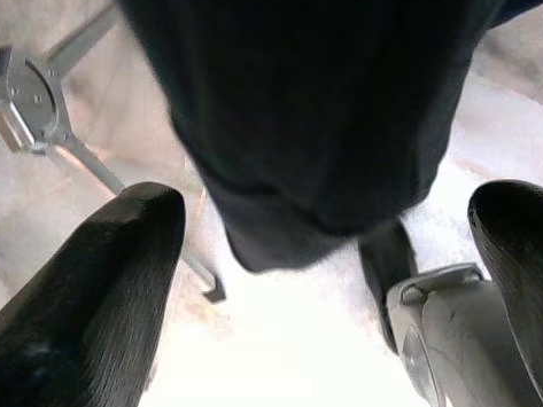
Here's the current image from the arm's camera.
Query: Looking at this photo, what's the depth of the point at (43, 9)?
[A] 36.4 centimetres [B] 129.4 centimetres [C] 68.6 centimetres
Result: [C] 68.6 centimetres
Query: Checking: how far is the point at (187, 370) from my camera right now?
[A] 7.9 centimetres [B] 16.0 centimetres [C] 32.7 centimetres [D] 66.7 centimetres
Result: [D] 66.7 centimetres
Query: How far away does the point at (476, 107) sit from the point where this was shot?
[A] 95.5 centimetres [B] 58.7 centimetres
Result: [B] 58.7 centimetres
